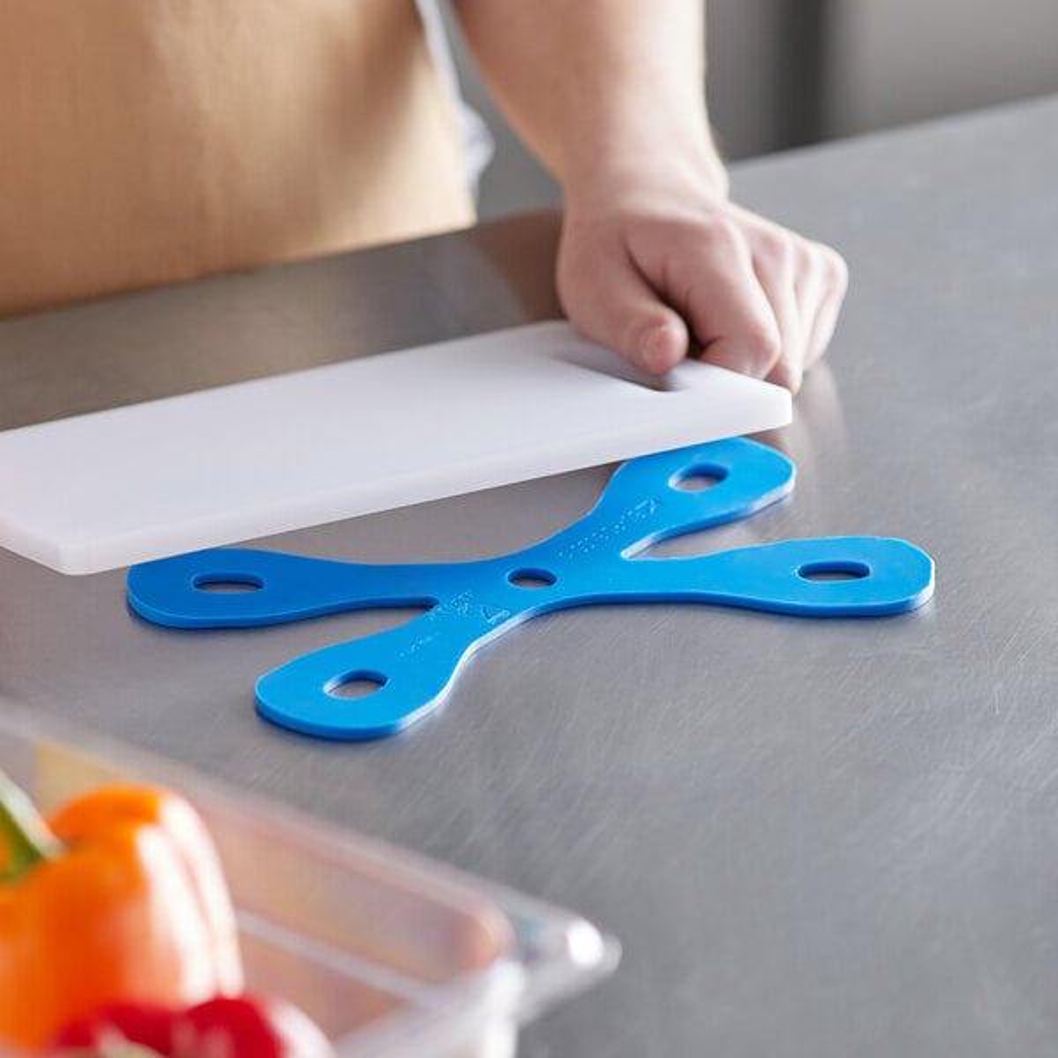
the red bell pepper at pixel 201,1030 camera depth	963mm
